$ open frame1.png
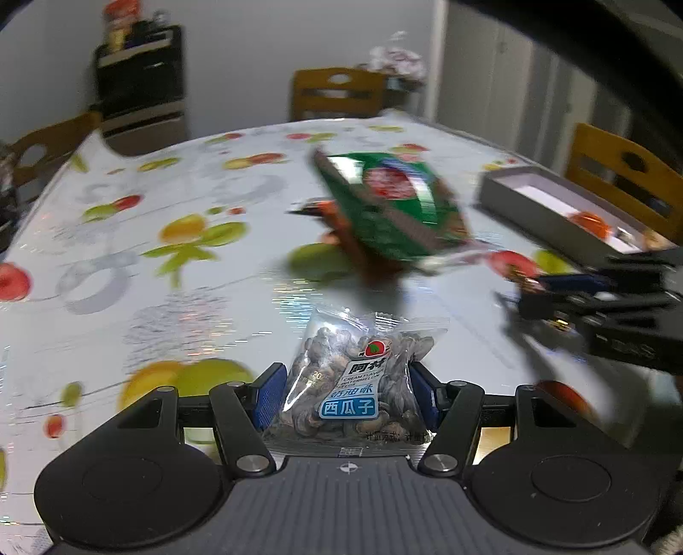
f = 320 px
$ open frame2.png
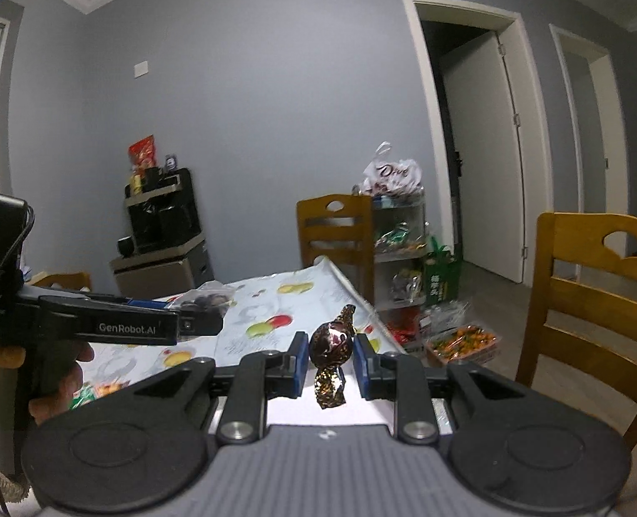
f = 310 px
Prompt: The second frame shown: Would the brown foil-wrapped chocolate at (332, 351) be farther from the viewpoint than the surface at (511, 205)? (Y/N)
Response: N

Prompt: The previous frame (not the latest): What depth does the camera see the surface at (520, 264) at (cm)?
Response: 27.2 centimetres

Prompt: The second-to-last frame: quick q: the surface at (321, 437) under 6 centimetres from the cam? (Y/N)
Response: N

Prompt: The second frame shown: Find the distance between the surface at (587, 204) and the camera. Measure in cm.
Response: 180.7 centimetres

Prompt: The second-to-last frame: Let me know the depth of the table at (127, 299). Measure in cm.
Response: 21.2 centimetres

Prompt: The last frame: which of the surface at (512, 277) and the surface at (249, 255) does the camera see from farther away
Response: The surface at (512, 277)

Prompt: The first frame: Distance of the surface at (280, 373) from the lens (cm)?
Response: 12.9 centimetres

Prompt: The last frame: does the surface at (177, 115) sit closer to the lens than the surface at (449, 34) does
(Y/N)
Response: Y

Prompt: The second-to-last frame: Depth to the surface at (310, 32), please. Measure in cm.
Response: 112.3 centimetres

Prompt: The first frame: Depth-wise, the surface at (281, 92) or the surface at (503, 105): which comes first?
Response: The surface at (281, 92)

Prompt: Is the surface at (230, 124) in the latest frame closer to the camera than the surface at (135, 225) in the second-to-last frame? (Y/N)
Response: N

